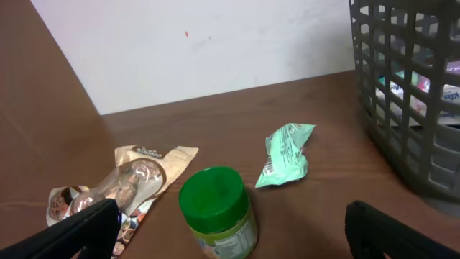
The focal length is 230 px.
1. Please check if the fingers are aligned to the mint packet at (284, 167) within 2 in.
No.
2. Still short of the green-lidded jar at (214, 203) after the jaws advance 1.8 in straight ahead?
Yes.
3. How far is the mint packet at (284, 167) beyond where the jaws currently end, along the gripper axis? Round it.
7 in.
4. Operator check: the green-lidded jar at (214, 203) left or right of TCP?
Left.
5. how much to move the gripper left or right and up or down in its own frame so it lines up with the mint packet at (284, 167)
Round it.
3 in to the right; 4 in down.
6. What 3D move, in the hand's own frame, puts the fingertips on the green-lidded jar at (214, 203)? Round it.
1 in to the left; 3 in down; 4 in forward.
